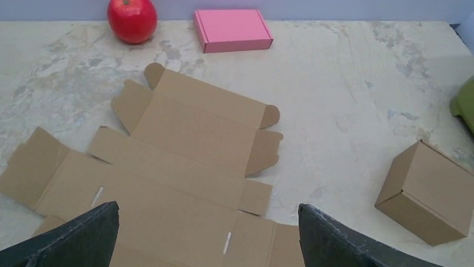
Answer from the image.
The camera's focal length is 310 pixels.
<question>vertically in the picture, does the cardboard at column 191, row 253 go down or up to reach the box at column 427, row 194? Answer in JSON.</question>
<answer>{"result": "up"}</answer>
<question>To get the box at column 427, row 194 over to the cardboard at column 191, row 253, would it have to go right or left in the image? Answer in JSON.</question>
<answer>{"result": "left"}</answer>
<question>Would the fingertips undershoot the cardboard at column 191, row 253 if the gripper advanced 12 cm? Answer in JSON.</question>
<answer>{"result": false}</answer>
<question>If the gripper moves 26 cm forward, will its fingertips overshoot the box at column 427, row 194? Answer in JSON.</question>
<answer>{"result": true}</answer>
